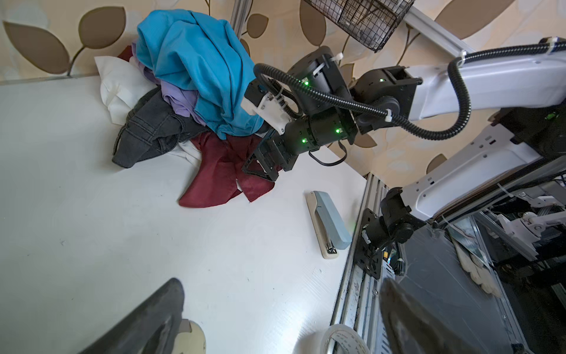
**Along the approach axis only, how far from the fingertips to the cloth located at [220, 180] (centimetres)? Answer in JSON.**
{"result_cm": 30.8}

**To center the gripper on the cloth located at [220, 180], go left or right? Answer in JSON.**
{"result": "left"}

